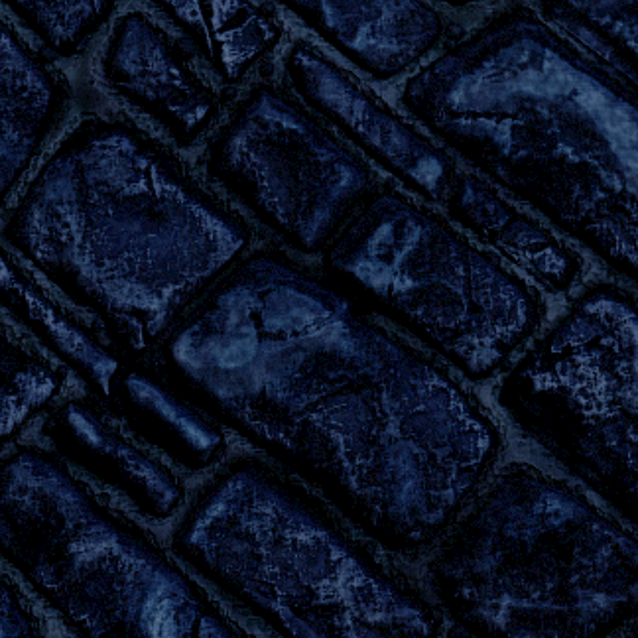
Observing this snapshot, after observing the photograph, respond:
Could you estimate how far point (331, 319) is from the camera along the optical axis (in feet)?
7.43

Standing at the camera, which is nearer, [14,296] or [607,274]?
[607,274]

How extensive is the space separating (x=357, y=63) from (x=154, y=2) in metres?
0.80

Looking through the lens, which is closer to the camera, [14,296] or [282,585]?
[282,585]

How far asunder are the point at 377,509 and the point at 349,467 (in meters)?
0.17

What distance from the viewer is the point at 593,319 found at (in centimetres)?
215

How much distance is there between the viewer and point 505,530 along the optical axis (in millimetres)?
2126

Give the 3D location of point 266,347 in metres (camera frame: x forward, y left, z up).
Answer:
(2.28, 0.17, -0.10)

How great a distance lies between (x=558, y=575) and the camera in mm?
2091

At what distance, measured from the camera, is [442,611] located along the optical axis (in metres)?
2.13

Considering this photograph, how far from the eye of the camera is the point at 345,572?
2179mm

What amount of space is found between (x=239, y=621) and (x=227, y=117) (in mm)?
1795

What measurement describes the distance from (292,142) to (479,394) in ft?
3.74

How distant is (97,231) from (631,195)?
1940mm

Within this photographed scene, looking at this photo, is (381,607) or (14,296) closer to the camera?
(381,607)

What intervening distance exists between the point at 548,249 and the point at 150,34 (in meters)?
1.67

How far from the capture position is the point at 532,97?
2.25 meters

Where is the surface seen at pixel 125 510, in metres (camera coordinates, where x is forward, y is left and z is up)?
(2.29, 0.66, -0.68)

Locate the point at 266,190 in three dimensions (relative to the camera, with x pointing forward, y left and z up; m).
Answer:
(2.33, 0.18, 0.47)

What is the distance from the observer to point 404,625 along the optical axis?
7.02 feet

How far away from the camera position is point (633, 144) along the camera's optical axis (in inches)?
86.2
